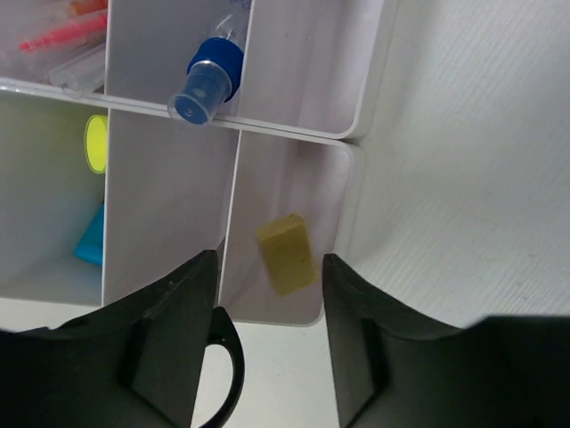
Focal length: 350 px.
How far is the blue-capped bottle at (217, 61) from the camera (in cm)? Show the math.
True size ≈ 2.0 cm
Edge pixels: (197, 51), (241, 74)
Apparent size = √((241 - 197)² + (74 - 51)²) = 50 px
Distance = focal length × true size / apparent size = 350 × 2.0 / 50 = 14.0 cm
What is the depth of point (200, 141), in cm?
19.1
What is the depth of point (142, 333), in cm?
7.0
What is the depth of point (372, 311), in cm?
8.4
